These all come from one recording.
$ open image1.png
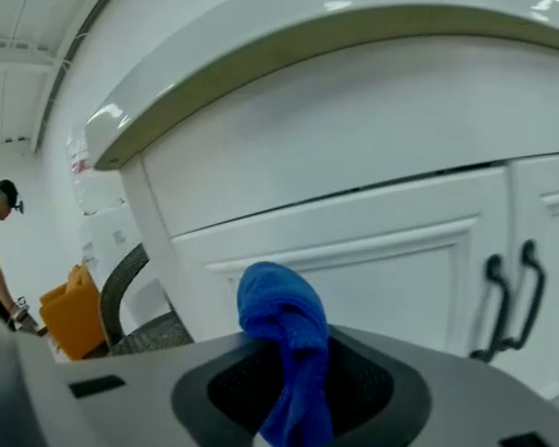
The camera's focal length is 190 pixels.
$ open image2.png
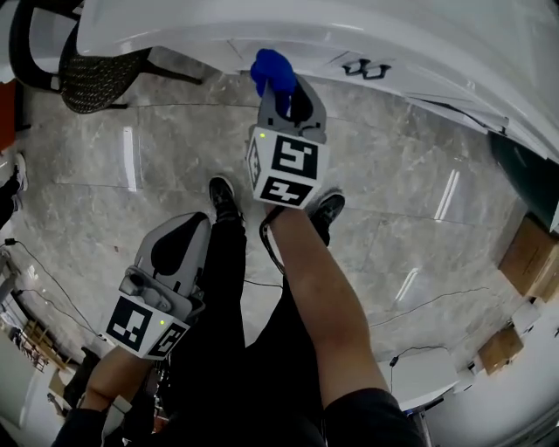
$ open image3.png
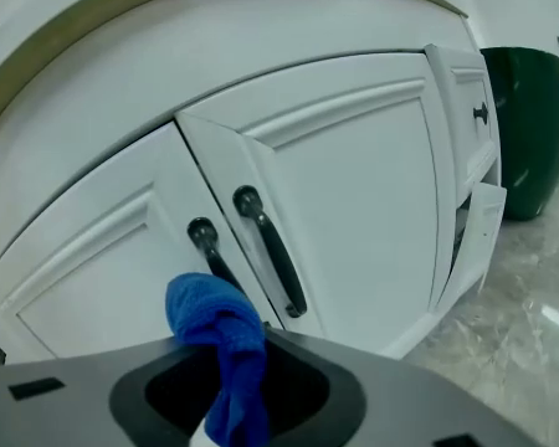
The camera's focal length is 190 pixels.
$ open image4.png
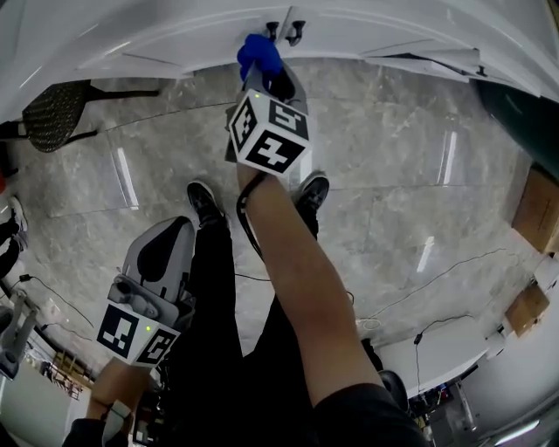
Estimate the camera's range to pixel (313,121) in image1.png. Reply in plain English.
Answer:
Pixel (313,121) in image1.png sits about 11.4cm away.
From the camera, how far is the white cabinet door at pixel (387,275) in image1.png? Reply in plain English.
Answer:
Around 12.5cm.
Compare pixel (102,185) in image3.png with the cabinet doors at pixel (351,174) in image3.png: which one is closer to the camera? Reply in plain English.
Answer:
Should be pixel (102,185) in image3.png.
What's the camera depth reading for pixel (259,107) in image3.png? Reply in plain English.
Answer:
The depth is 11.9cm.
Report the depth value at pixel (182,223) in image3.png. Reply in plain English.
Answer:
Looks like 11.8cm.
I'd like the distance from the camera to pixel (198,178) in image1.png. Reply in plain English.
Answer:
Somewhere near 15.2cm.
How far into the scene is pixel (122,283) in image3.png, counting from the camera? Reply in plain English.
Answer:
Its depth is about 10.8cm.
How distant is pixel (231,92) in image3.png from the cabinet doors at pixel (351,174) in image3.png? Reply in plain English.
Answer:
Estimated: 11.5cm.
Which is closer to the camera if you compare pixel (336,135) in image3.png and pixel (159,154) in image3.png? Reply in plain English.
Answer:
Pixel (159,154) in image3.png.
